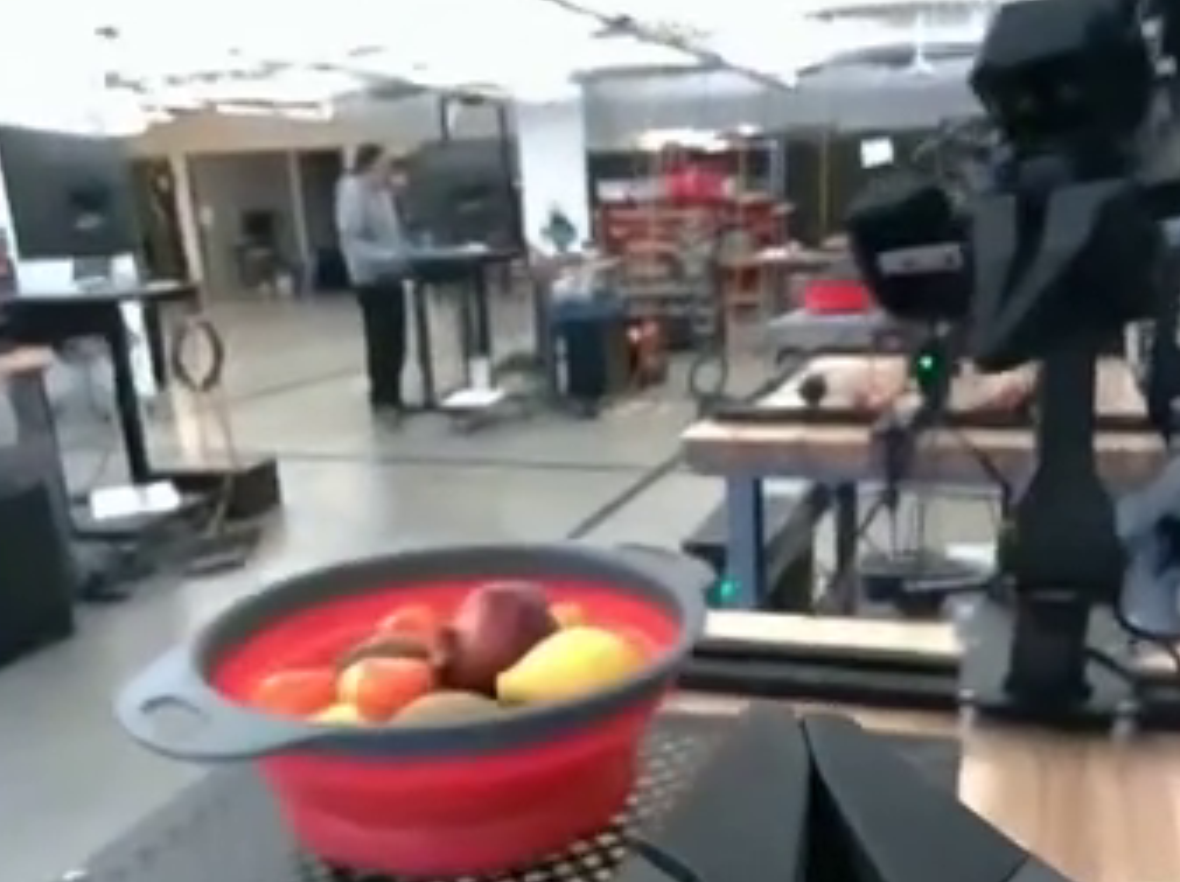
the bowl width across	17.6 centimetres.
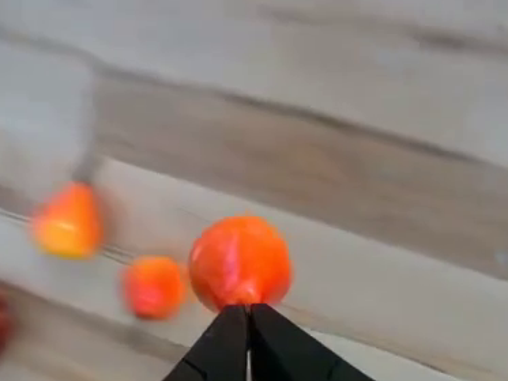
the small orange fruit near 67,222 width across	3.0 centimetres.
